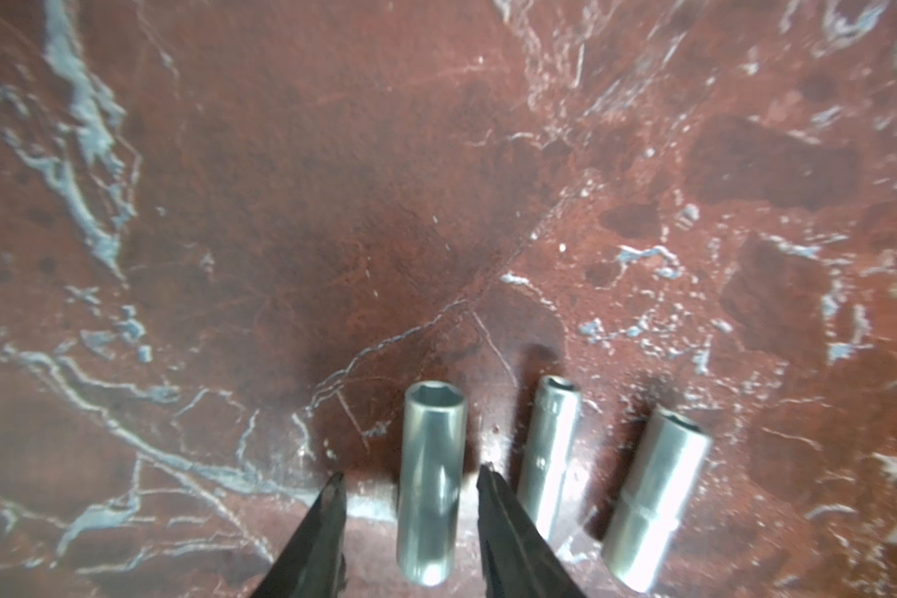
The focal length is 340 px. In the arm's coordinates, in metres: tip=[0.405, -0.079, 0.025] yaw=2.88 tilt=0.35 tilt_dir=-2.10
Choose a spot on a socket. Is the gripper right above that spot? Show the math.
Socket: pixel (431, 497)
Going straight down, the gripper lands at: (414, 486)
Gap right in the picture ≈ 0.003 m
Gap up in the picture ≈ 0.003 m
Picture right, in the arm's axes = (cos(yaw), sin(yaw)) = (cos(2.88), sin(2.88)) = (-0.966, 0.259)
Picture up, in the arm's axes = (-sin(yaw), cos(yaw)) = (-0.259, -0.966)
Move = gap right · picture right + gap up · picture up = 0.003 · (-0.966, 0.259) + 0.003 · (-0.259, -0.966) = (-0.004, -0.002) m
New position = tip + move = (0.405, -0.079) + (-0.004, -0.002) = (0.401, -0.081) m
Distance to move = √((-0.004)² + (-0.002)²) = 0.004 m
Lined up (within 0.02 m)? 0.004 < 0.02, so yes
